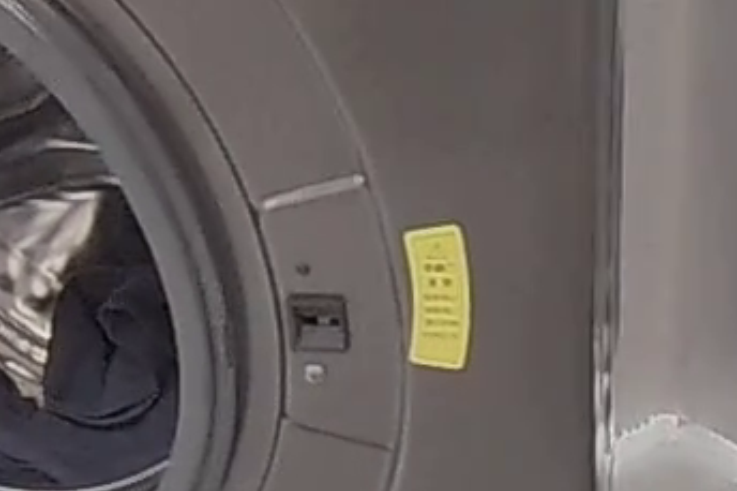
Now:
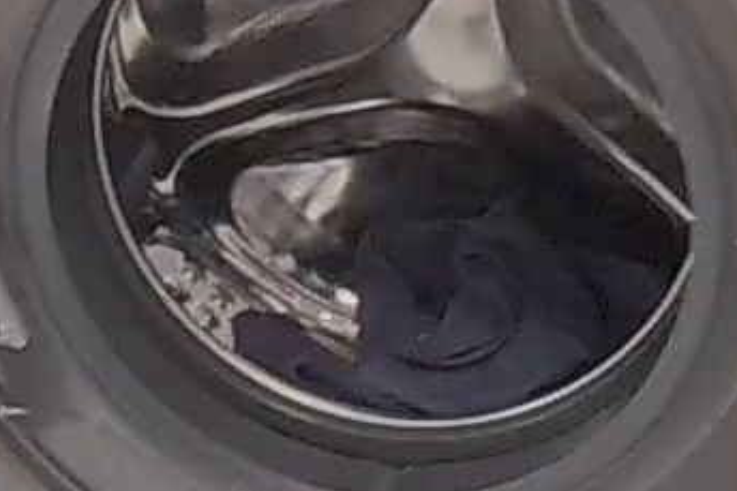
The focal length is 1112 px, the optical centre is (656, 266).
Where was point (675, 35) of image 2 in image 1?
[109, 92]
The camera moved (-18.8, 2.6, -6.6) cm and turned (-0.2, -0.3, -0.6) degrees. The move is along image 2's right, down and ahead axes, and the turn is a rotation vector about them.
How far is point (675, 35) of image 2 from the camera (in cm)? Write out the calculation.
In image 1: (109, 92)
Lens distortion: too large to triangulate
Depth ≈ 41.6 cm
